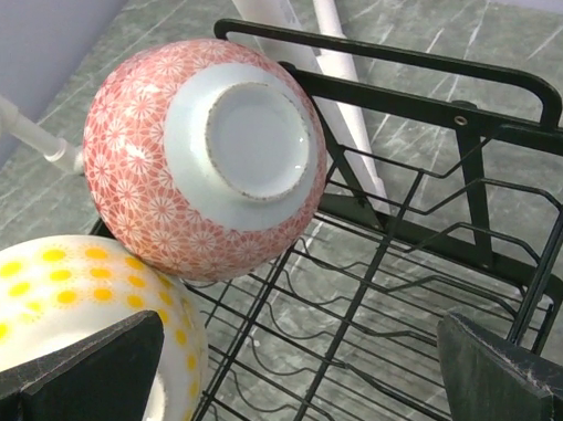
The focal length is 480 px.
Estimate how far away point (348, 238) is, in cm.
46.4
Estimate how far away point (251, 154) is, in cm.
19.1
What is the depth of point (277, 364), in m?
0.456
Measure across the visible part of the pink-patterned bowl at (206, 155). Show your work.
Actual size ≈ 10.2 cm
Opposite edges: (171, 43), (240, 274)
Size in pixels = sqrt((240 - 171)^2 + (274 - 43)^2) = 241 px
